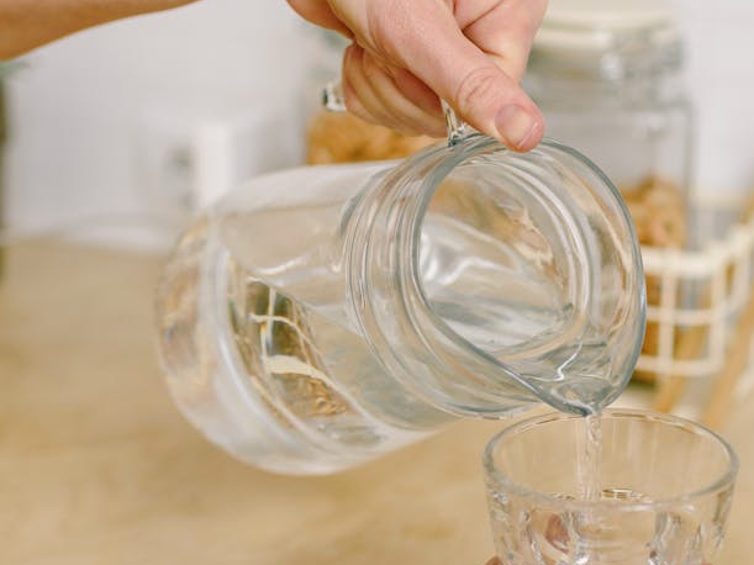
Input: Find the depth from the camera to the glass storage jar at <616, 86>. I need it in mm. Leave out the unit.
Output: 1217
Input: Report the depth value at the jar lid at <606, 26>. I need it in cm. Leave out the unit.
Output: 118.3
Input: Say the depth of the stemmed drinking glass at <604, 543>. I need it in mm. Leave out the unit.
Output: 826
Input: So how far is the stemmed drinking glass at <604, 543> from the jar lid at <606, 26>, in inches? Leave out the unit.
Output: 16.7
